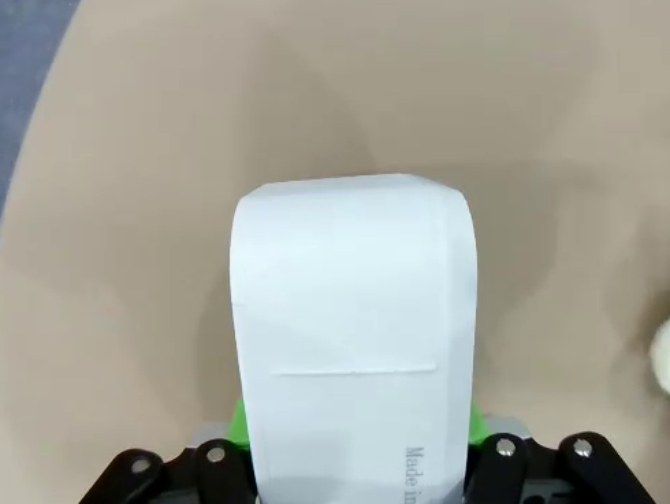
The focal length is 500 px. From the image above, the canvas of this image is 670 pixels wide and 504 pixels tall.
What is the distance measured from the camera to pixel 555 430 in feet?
0.655

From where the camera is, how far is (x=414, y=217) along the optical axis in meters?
0.093

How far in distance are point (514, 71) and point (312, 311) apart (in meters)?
0.131

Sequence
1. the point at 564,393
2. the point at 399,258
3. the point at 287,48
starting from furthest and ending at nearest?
the point at 564,393, the point at 287,48, the point at 399,258

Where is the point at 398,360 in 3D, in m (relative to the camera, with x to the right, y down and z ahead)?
(0.012, 0.021, 0.094)

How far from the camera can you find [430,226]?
0.302 feet

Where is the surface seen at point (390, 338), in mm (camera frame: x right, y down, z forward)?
(11, 17, 94)

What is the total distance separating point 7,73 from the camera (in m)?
0.907

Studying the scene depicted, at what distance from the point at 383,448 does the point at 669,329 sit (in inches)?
5.98

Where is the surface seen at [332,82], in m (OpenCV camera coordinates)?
(-0.001, -0.059, 0.166)

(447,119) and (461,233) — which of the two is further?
(447,119)

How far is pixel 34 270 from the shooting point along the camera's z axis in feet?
0.546

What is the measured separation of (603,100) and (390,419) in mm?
158

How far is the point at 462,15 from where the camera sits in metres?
0.165

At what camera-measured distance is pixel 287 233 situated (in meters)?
0.094

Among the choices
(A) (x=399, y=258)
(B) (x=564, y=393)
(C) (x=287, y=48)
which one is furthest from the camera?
(B) (x=564, y=393)

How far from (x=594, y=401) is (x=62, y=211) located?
237 millimetres

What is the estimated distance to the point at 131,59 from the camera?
6.17 inches

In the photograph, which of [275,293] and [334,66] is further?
[334,66]

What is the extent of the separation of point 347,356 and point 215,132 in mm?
103

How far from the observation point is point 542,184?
0.586 ft

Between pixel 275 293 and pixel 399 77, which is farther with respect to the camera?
pixel 399 77

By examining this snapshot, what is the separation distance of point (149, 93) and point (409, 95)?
0.092m
